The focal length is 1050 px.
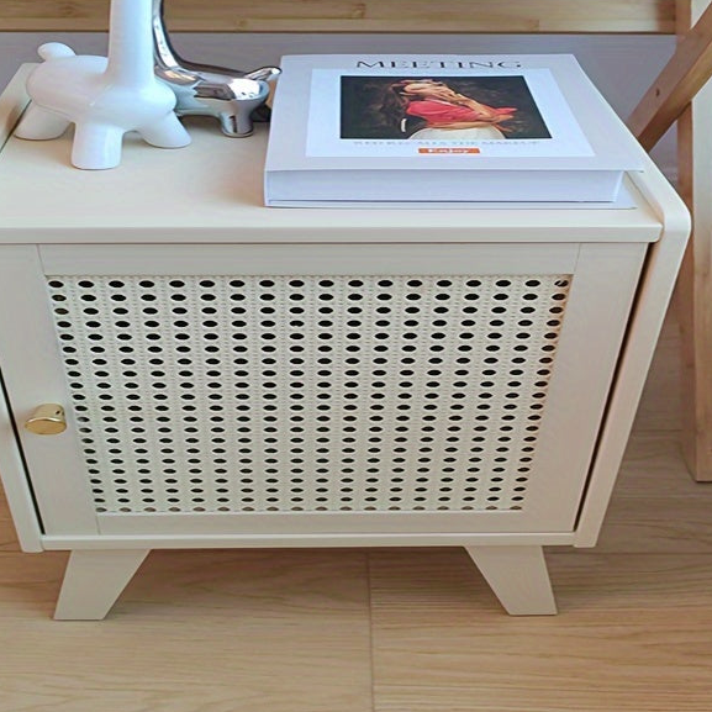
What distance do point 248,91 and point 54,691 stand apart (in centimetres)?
57

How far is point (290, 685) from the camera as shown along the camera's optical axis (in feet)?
3.27

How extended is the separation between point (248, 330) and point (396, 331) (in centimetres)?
12

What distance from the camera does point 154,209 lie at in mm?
770

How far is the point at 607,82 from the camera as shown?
60.4 inches

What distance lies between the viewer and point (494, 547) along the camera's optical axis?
1020 mm

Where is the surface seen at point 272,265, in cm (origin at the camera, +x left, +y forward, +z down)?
(6, 78, -7)

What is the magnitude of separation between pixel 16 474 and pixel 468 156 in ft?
1.56

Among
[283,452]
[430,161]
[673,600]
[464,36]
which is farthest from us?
[464,36]

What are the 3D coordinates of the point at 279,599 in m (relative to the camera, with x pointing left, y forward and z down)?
(0.08, 1.08, 0.24)

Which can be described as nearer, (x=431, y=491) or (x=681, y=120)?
(x=431, y=491)

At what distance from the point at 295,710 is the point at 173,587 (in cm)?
19

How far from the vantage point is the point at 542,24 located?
1149 mm

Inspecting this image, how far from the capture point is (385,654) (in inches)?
40.4

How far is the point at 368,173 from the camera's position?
764mm

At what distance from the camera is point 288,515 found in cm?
97

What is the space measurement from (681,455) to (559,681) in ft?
1.19

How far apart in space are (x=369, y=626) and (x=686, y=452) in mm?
445

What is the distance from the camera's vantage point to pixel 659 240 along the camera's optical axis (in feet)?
2.53

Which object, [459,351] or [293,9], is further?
[293,9]

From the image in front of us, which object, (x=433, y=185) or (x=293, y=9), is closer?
(x=433, y=185)

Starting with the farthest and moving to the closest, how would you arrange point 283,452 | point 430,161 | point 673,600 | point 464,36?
1. point 464,36
2. point 673,600
3. point 283,452
4. point 430,161

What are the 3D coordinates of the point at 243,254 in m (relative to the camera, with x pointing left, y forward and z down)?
(0.08, 0.77, -0.07)
